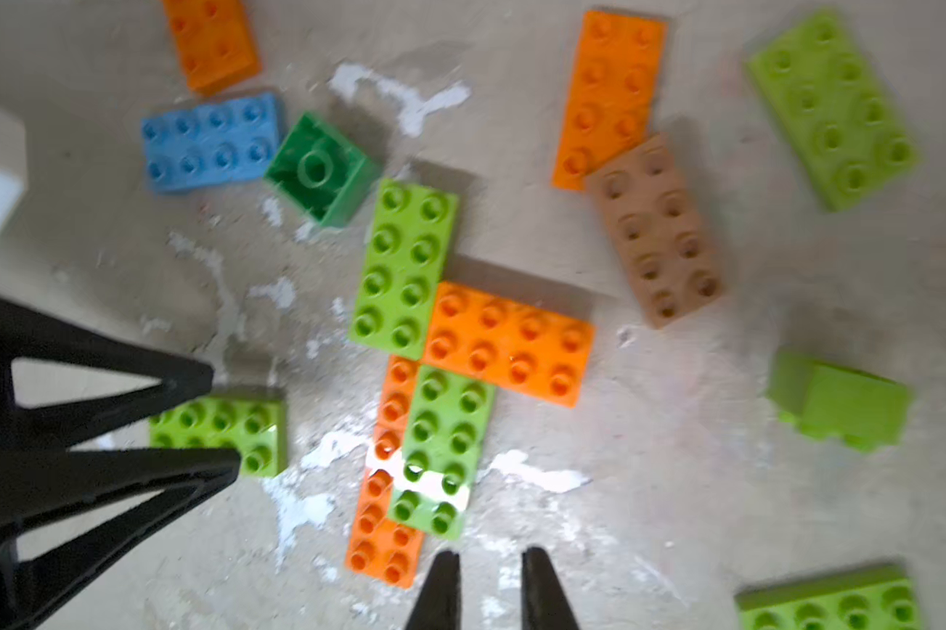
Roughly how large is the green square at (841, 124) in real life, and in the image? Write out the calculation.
True size ≈ 6.2 cm
Opposite edges: (785, 32), (879, 186)
Size in pixels = sqrt((879 - 785)^2 + (186 - 32)^2) = 180 px
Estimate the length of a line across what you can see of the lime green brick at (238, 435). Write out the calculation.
True size ≈ 6.4 cm
Opposite edges: (150, 429), (286, 439)
Size in pixels = sqrt((286 - 150)^2 + (439 - 429)^2) = 136 px
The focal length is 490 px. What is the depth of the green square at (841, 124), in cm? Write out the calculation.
Distance from the camera = focal length * true size / size in pixels = 490 * 6.2 / 180 = 16.9 cm
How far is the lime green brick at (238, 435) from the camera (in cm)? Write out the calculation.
Distance from the camera = focal length * true size / size in pixels = 490 * 6.4 / 136 = 23.1 cm
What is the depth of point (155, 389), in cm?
19.6
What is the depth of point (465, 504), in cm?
20.1
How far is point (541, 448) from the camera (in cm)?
21.3
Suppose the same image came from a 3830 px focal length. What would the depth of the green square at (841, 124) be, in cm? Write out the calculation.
Distance from the camera = focal length * true size / size in pixels = 3830 * 6.2 / 180 = 131.9 cm
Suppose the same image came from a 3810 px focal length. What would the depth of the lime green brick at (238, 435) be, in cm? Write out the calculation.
Distance from the camera = focal length * true size / size in pixels = 3810 * 6.4 / 136 = 179.3 cm
